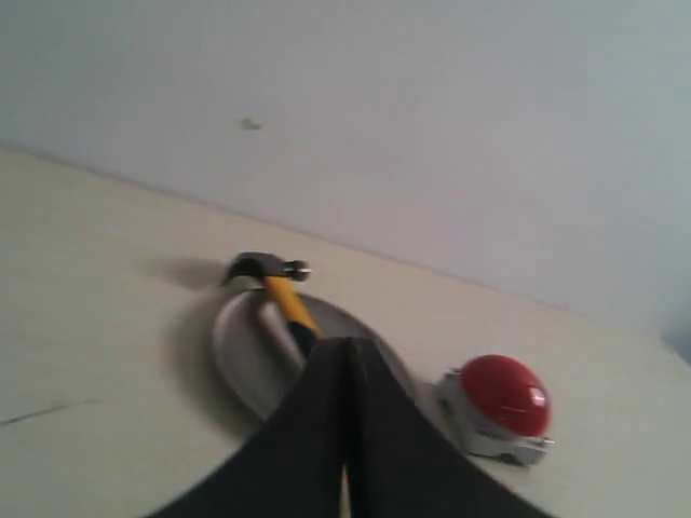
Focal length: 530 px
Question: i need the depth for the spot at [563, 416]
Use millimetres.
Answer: 625 mm

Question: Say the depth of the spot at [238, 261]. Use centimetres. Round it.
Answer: 53 cm

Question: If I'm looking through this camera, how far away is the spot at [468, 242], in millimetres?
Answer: 801 mm

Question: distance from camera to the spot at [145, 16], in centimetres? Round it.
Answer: 54 cm

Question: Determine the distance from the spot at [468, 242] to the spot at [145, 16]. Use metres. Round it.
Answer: 0.52 m

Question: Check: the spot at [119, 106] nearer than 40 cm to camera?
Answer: no

